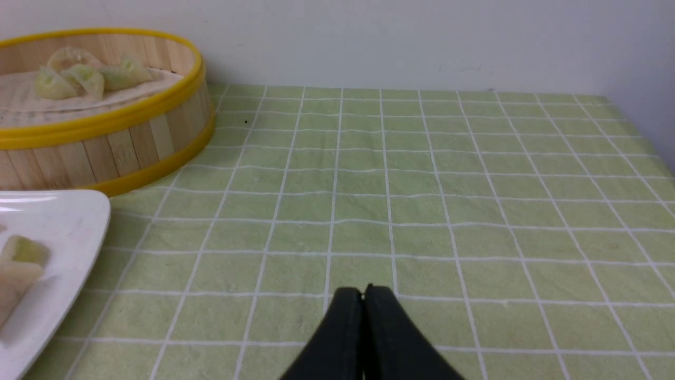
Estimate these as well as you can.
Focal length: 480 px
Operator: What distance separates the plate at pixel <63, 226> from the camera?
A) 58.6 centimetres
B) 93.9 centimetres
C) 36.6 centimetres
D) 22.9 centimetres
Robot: C
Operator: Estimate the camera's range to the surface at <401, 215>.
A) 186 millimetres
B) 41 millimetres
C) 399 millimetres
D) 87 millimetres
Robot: C
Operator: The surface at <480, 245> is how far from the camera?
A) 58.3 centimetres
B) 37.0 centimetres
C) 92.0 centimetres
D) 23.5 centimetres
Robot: B
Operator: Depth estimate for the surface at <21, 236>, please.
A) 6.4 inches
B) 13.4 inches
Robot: B
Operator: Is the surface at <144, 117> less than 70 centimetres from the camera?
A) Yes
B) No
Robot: A
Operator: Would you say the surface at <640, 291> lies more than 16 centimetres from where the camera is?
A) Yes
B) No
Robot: A
